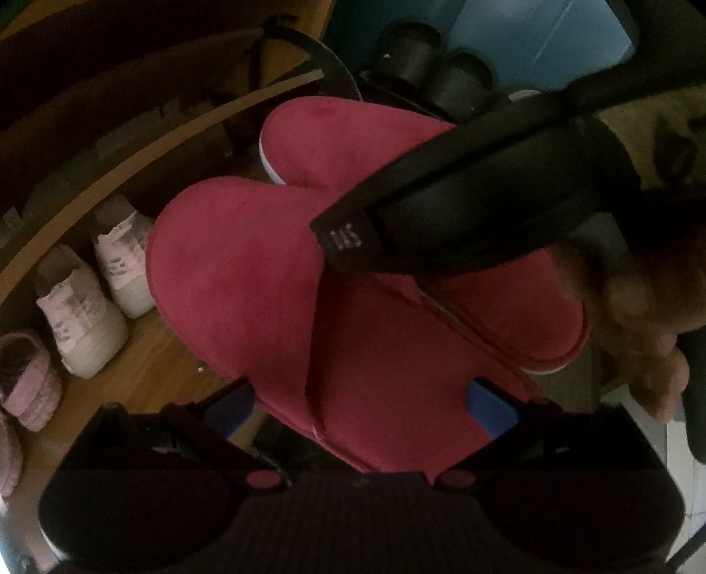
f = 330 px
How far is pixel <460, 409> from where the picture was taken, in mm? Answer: Approx. 133 millimetres.
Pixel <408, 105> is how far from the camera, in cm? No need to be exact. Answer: Approx. 53 centimetres.
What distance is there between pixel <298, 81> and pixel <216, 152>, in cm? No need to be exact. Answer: Approx. 19 centimetres.
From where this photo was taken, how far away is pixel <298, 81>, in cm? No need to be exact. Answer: Approx. 27 centimetres.
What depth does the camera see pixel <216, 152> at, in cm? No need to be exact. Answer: Approx. 40 centimetres.
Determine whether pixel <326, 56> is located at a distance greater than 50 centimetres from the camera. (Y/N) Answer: N.
